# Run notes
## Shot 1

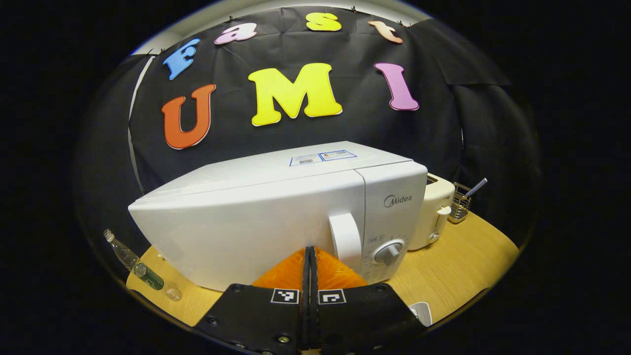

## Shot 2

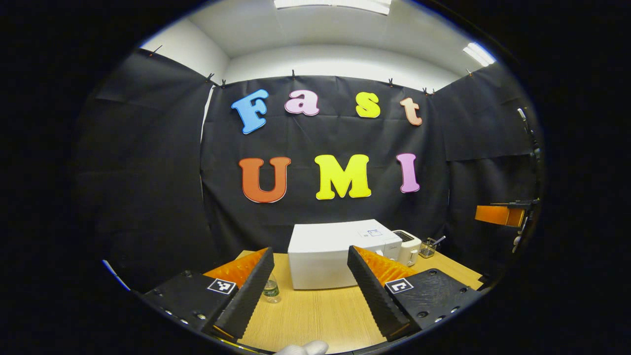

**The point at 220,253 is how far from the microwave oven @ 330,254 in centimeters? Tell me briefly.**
From the microwave oven @ 330,254 to the point at 220,253 it is 80.6 cm.

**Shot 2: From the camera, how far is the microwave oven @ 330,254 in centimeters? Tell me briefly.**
The camera sees the microwave oven @ 330,254 at a depth of 43.9 cm.

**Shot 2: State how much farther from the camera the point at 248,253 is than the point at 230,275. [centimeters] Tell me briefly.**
The depth of the point at 248,253 exceeds that of the point at 230,275 by 66.5 cm.

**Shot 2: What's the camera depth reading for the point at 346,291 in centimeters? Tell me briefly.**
The estimated depth of the point at 346,291 from the camera is 45.1 cm.

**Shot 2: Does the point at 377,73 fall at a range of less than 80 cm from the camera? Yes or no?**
no

